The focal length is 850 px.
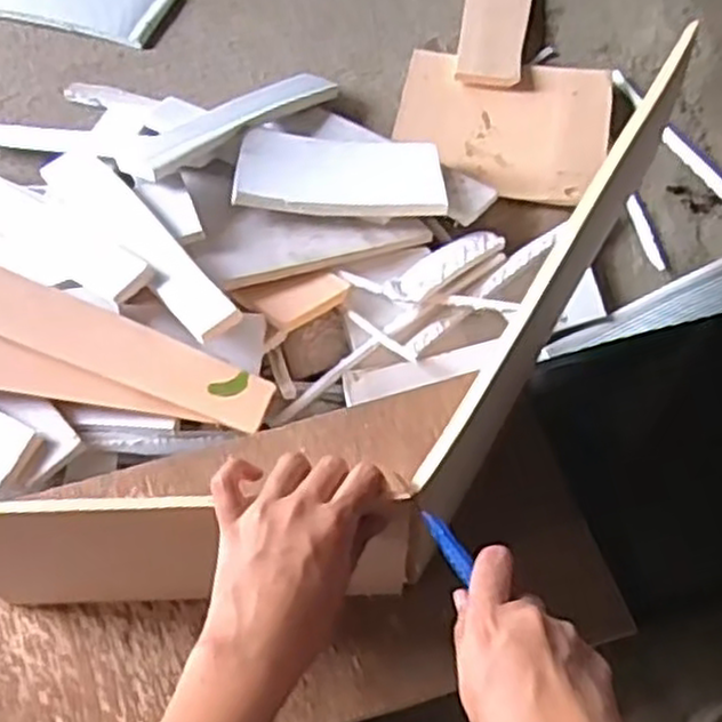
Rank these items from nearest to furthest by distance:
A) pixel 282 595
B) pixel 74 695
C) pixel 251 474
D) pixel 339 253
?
pixel 282 595 → pixel 251 474 → pixel 74 695 → pixel 339 253

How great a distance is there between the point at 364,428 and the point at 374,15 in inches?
24.27

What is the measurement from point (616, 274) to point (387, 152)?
0.256 metres

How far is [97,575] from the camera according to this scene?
61.4 cm

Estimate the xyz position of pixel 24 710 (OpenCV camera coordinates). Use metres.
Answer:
(-0.229, 0.237, 0.576)

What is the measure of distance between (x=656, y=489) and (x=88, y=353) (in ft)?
1.570

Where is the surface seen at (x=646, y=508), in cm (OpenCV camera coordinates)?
(22.8, 11.8, 69.5)

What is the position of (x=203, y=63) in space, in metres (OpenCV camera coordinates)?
(-0.188, -0.356, 1.010)

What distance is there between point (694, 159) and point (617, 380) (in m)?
0.323

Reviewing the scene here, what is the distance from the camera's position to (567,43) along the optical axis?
1.017 meters

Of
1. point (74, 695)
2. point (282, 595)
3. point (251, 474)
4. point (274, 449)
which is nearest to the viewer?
point (282, 595)

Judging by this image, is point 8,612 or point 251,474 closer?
point 251,474

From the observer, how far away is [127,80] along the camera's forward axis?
99.2 centimetres

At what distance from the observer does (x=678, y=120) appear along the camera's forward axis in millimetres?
959

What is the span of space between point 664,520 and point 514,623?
0.348 m

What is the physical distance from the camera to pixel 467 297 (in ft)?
2.532

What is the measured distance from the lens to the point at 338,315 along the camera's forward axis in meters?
0.772

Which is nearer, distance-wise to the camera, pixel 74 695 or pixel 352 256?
pixel 74 695

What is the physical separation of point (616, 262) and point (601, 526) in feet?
0.963

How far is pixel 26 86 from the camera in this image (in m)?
0.983

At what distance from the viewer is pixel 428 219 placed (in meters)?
0.846

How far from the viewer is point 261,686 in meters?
0.370

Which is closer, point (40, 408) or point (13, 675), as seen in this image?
point (13, 675)
